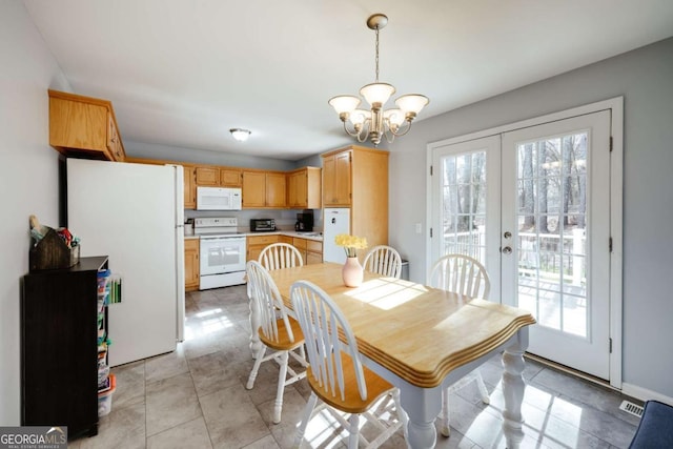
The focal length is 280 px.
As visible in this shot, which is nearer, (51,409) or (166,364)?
(51,409)

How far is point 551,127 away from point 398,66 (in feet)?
4.58

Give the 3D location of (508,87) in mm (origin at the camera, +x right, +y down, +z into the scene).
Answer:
(1544, -1228, 2508)

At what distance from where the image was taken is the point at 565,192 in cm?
229

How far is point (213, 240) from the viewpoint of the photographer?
457 cm

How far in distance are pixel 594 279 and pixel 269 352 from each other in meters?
2.76

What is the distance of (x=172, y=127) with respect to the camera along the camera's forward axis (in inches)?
146

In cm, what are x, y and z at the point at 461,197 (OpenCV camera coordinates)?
(134, -29, 300)

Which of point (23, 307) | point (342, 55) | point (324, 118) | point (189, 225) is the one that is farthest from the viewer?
point (189, 225)

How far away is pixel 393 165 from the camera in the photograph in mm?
3752

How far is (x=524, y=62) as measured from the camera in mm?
2090

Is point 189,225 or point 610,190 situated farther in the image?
point 189,225

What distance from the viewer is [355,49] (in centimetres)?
193

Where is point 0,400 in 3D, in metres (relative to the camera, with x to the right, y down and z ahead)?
(-1.49, 0.78, 1.24)

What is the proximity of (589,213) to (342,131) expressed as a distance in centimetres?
286

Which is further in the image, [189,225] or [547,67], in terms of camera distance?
[189,225]

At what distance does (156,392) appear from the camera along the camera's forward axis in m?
2.03

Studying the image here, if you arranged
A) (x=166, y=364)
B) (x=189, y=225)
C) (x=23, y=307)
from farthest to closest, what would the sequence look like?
1. (x=189, y=225)
2. (x=166, y=364)
3. (x=23, y=307)

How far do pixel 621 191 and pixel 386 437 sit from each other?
7.55 feet

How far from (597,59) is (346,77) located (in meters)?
1.86

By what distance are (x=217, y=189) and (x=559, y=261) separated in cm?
476

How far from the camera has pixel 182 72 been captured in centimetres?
226

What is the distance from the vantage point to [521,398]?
55.5 inches
